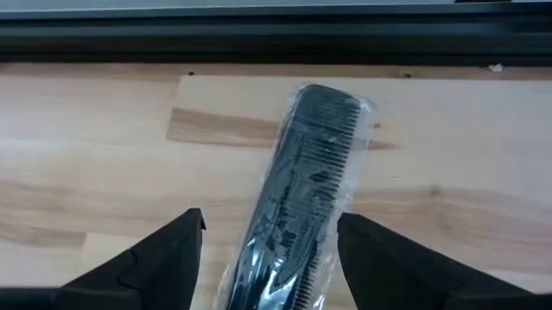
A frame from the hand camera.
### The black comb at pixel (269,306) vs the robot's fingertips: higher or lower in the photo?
Lower

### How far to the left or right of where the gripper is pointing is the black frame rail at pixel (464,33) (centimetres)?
9.4 cm right

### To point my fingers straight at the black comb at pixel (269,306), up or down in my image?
Down

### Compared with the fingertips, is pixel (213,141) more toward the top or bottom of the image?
Top

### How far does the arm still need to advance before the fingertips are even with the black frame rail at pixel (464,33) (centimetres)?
About 6.5 cm

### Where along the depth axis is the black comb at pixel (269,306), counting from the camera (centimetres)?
About 11.8 cm

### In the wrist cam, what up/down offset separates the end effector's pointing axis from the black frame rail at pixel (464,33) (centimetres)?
6.2 cm up

